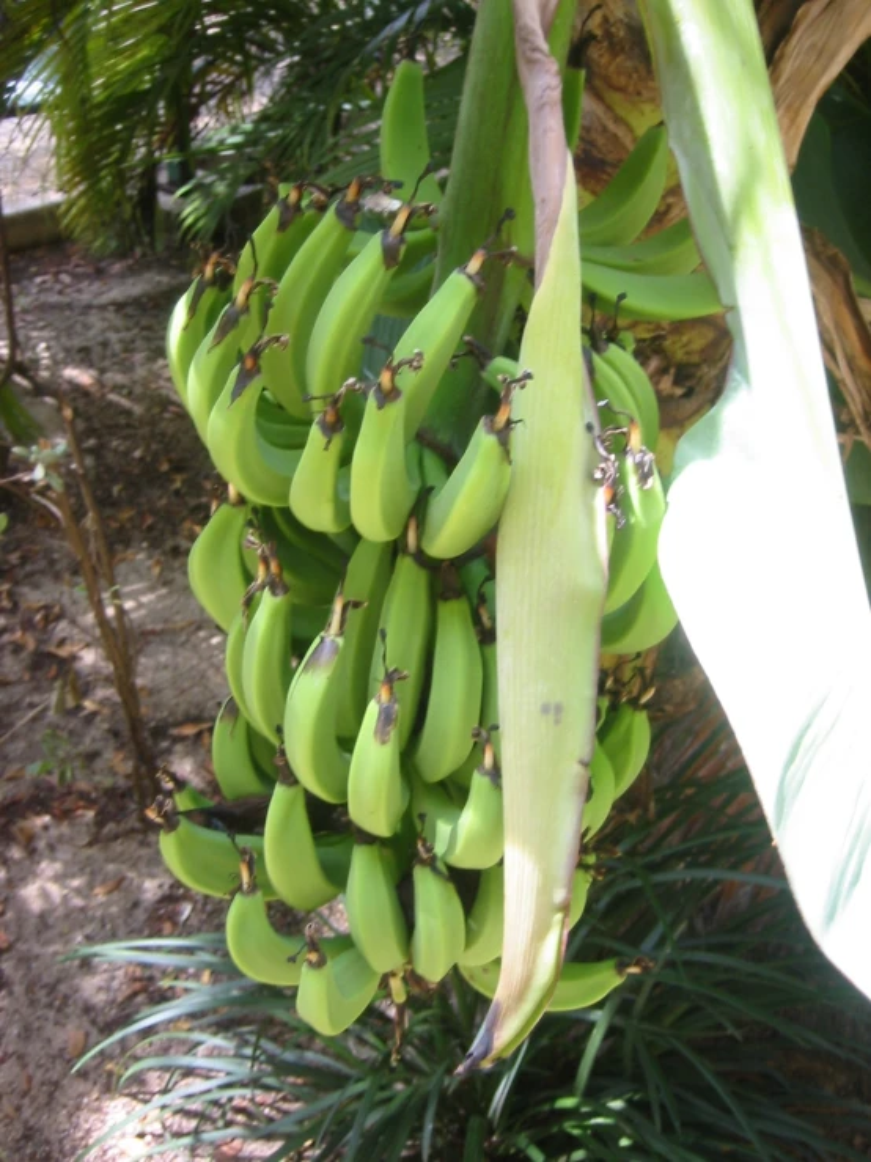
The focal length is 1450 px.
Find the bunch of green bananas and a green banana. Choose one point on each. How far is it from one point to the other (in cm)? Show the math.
Bunch of green bananas: at (387, 581), depth ~ 96.2 cm
Green banana: at (307, 301), depth ~ 94.4 cm
Offset across the image ~ 18.9 cm
Depth offset = 96.2 - 94.4 = 1.8 cm
Distance = sqrt(offset across the image**2 + depth offset**2) = sqrt(18.9**2 + 1.8**2) = 19.0 cm
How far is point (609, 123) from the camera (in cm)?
105.3
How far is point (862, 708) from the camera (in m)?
0.681
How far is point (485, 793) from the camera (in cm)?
88.7
